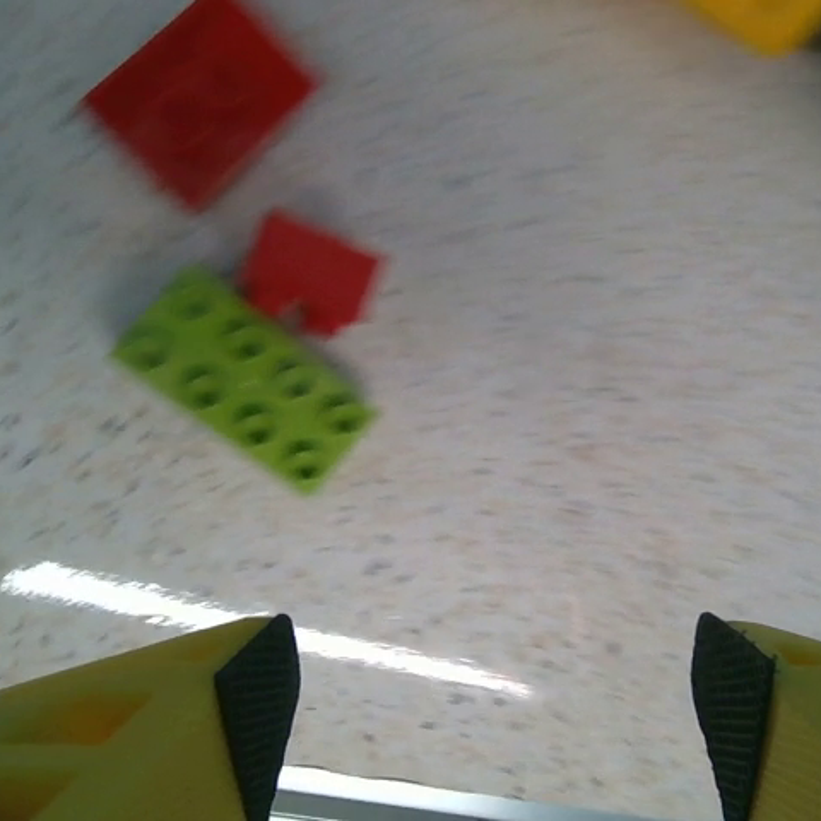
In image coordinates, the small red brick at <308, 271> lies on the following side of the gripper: left.
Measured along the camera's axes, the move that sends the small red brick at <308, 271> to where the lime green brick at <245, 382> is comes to 1 in left, 1 in down and 0 in forward.
